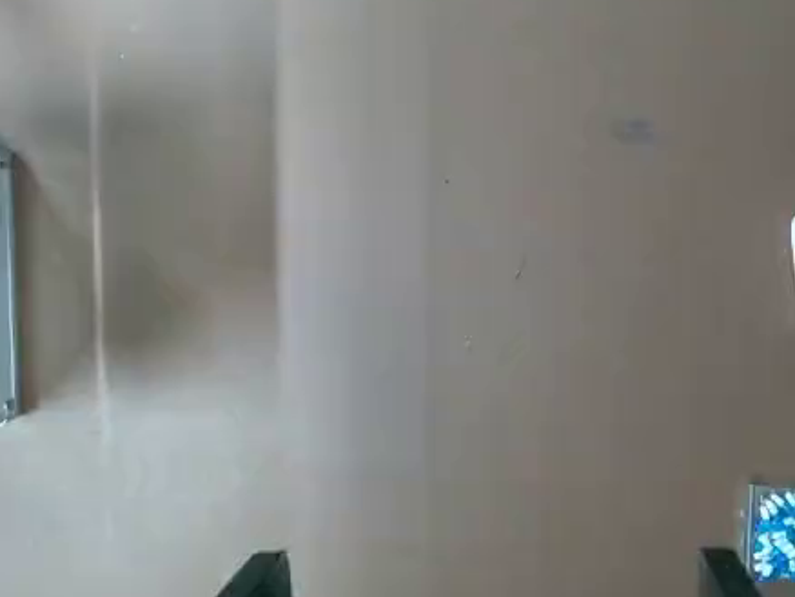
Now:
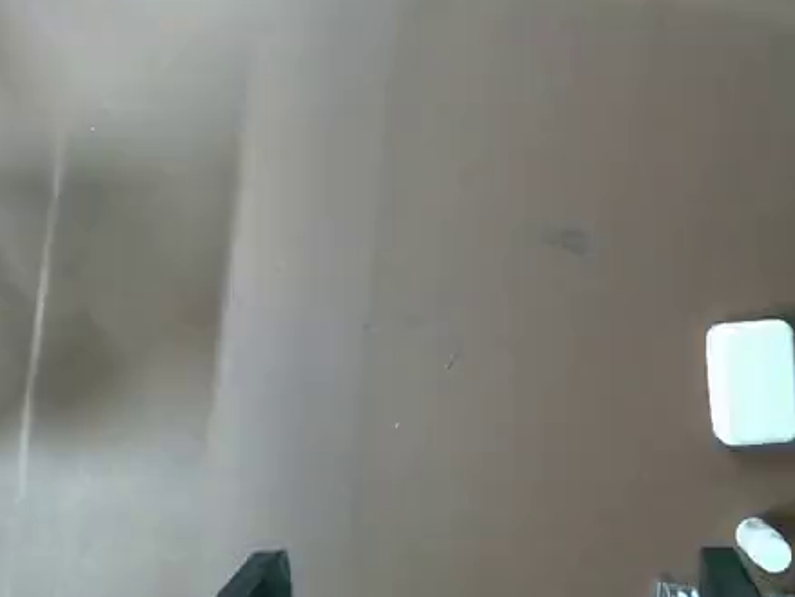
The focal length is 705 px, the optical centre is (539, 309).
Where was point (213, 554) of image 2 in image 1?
[297, 482]
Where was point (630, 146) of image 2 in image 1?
[697, 19]
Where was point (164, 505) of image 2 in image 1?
[244, 437]
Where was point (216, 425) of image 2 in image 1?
[285, 355]
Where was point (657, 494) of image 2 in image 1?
[745, 396]
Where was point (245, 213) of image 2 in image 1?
[289, 132]
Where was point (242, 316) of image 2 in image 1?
[298, 241]
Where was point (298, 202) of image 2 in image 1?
[342, 115]
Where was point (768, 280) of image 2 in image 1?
out of view
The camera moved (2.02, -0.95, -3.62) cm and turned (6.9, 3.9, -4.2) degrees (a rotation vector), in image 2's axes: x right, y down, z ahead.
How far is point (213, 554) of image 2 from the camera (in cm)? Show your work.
Same point in image 1: (297, 482)
Lens distortion: small
Corrected for the turn = (297, 482) rotated by (-6.9, -3.9, 4.2) degrees = (216, 560)
Shift in y = 560 - 554 = 6 px, too small to triangulate
Estimated depth ≈ 63.1 cm
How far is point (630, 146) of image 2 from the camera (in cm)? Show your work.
Same point in image 1: (697, 19)
Lens distortion: small
Corrected for the turn = (697, 19) rotated by (-6.9, -3.9, 4.2) degrees = (659, 127)
Shift in x = 659 - 630 = 29 px
Pixels from centre = 659 - 539 = 120 px
Depth = (focal length · move right - pixels from centre · move ahead) / shift = (705 · 2.02 - 120 · (-3.62)) / 29 = (1424.1 - (-434.4)) / 29 = 1858.5 / 29 = 64.1 cm
